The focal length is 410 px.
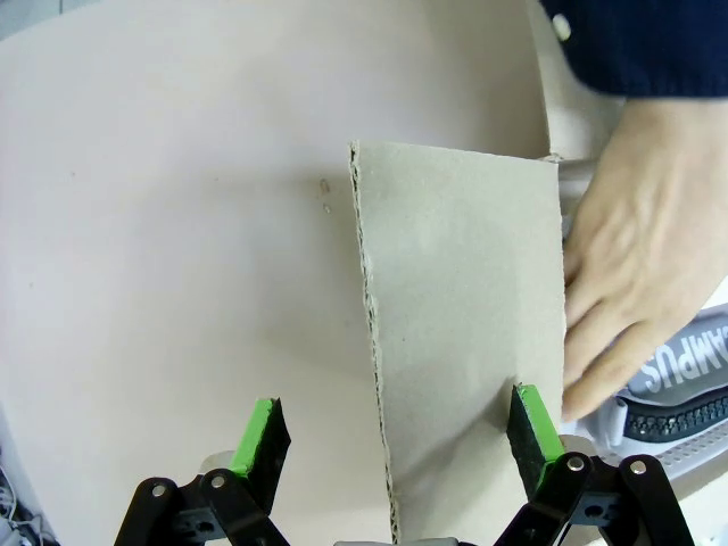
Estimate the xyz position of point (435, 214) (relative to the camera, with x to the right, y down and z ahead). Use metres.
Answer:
(0.021, -0.019, 0.118)

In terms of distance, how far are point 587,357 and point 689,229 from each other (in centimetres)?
7.8

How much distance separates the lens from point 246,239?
266 mm

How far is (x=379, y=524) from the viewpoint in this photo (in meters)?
0.30

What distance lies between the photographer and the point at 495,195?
0.13 metres

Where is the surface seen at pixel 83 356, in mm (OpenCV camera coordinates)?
(-219, 60, 267)

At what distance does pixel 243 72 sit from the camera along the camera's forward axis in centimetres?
25.0

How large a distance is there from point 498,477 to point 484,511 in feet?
0.05

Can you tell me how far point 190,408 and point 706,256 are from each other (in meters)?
0.33

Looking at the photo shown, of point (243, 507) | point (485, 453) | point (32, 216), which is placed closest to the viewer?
point (243, 507)

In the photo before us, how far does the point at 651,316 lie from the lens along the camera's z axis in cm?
16.1

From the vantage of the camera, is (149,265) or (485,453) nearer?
(485,453)

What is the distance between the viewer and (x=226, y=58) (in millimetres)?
248

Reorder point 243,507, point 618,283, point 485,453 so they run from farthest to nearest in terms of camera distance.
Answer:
point 618,283 → point 485,453 → point 243,507

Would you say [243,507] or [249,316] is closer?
[243,507]

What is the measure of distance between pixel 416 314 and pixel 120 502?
0.34 meters

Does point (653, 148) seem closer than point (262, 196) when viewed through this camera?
Yes

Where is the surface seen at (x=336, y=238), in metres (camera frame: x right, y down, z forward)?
(-0.018, -0.027, 0.271)

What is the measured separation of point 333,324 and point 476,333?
6.36 inches

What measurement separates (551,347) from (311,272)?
0.17m

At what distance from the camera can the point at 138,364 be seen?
271 millimetres

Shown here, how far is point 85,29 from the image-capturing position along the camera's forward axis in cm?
23.2

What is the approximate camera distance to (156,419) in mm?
278
